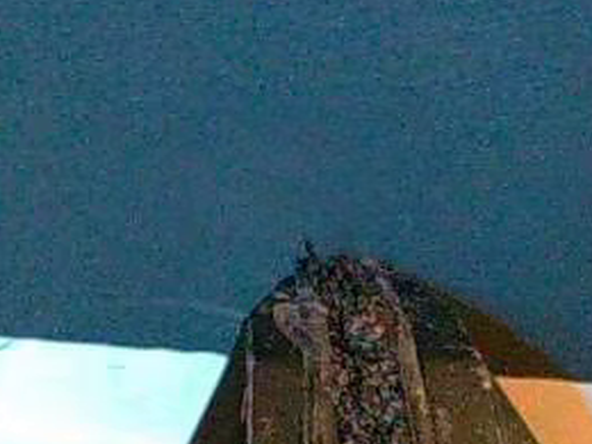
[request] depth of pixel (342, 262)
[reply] 10.5 centimeters.
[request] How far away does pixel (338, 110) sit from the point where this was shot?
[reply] 11.7 centimeters.
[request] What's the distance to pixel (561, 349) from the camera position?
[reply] 10.7 centimeters.
